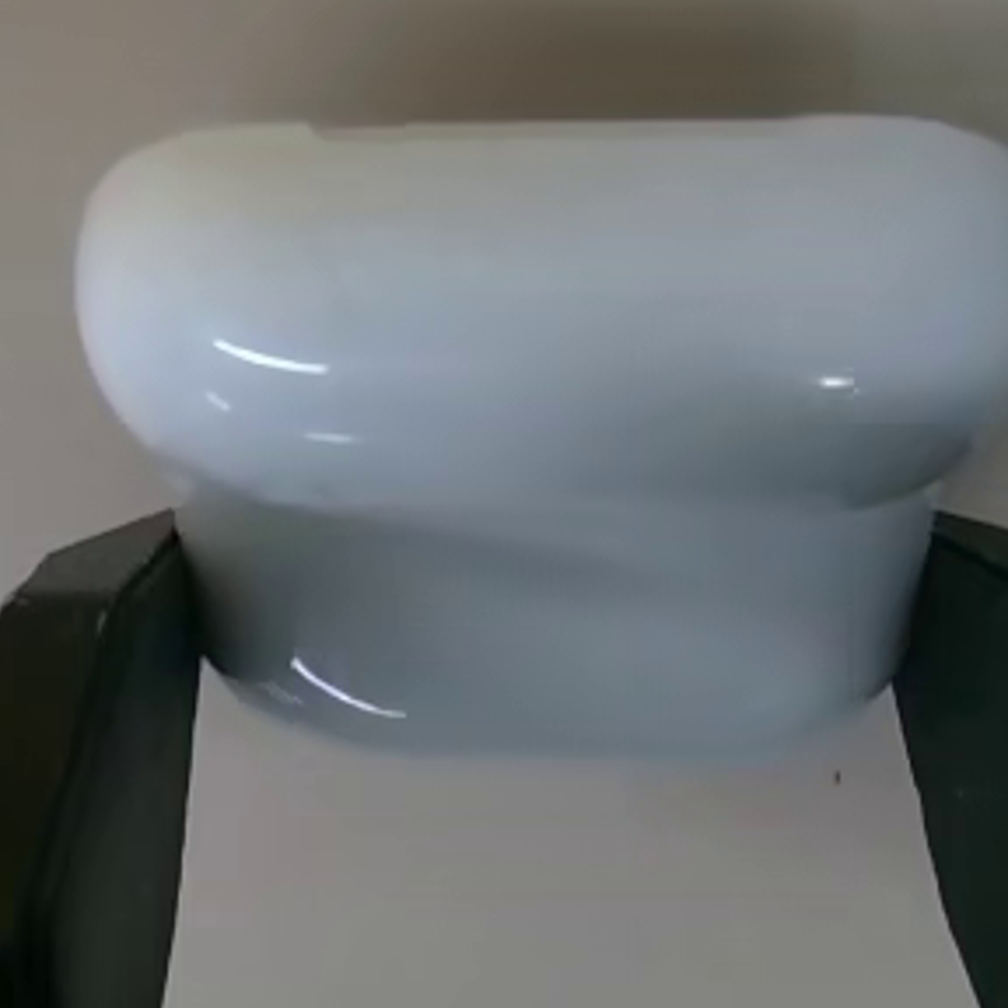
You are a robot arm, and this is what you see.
What does the white case measure across?
=> ~4.7 centimetres
How far does the white case lie from the point of view of this shot?
=> ~7.7 centimetres
